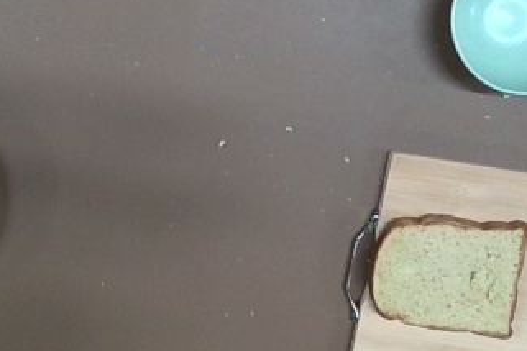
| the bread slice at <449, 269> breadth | 0.141 metres. |
